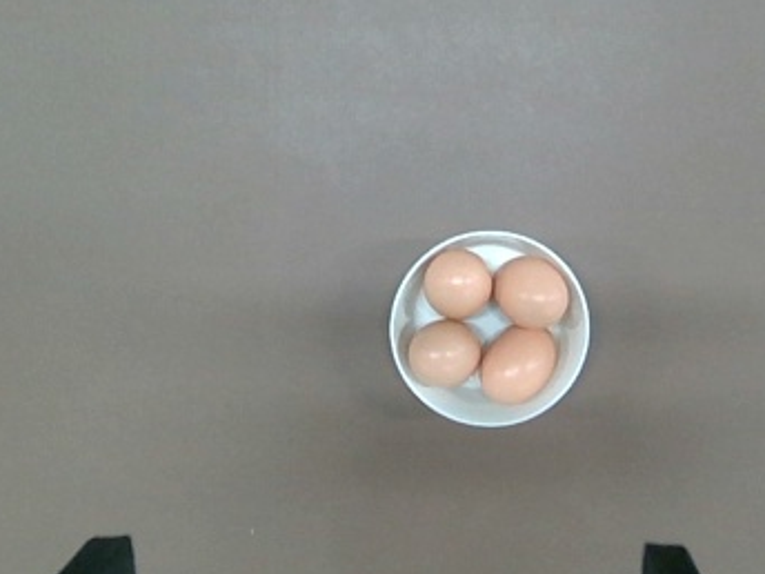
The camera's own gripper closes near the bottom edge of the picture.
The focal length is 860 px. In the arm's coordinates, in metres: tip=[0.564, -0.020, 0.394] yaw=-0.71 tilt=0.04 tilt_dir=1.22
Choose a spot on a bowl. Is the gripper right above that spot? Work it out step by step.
Bowl: at (488, 330)
Spot straight below the gripper: (437, 304)
Offset right in the picture ≈ 0.030 m
Offset up in the picture ≈ -0.020 m
Picture right, in the arm's axes = (cos(yaw), sin(yaw)) = (cos(-0.71), sin(-0.71)) = (0.758, -0.652)
Picture up, in the arm's axes = (-sin(yaw), cos(yaw)) = (0.652, 0.758)
Move = offset right · picture right + offset up · picture up = 0.030 · (0.758, -0.652) + (-0.020) · (0.652, 0.758) = (0.010, -0.035) m
New position = tip + move = (0.564, -0.020) + (0.010, -0.035) = (0.574, -0.055) m
Length of the move = √(0.010² + (-0.035)²) = 0.036 m
Lined up (within 0.02 m)? 0.036 ≥ 0.02, so no
